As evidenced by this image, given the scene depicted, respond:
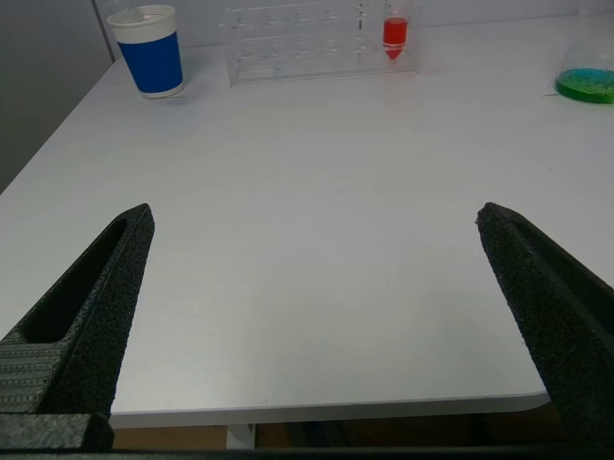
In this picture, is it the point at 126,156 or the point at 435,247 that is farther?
the point at 126,156

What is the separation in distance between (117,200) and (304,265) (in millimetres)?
187

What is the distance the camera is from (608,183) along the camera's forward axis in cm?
34.1

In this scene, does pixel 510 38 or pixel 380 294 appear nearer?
pixel 380 294

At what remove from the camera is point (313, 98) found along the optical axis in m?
0.495

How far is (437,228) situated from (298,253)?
0.346ft

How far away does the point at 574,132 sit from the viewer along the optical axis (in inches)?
15.89

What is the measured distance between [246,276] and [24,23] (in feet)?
2.297

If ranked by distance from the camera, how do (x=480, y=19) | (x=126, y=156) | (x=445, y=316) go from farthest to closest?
(x=480, y=19), (x=126, y=156), (x=445, y=316)

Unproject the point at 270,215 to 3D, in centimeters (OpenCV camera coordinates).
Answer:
(-3.0, -1.2, 33.2)

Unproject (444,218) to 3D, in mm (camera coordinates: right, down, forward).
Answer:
(104, -9, 319)

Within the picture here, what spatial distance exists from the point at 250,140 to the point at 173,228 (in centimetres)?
14.5

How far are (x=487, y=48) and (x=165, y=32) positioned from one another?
1.416 ft

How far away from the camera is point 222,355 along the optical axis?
0.238m

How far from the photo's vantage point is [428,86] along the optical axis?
50.0cm

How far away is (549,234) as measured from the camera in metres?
0.302

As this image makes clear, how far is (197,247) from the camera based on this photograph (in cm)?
30.8

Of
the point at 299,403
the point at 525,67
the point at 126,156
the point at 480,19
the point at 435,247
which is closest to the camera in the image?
the point at 299,403

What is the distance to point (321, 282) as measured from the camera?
0.276 metres

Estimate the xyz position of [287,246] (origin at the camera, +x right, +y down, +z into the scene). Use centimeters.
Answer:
(-1.5, 1.2, 30.4)

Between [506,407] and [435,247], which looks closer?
[506,407]

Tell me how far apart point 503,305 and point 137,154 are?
36.0 centimetres

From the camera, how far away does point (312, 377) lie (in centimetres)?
22.6
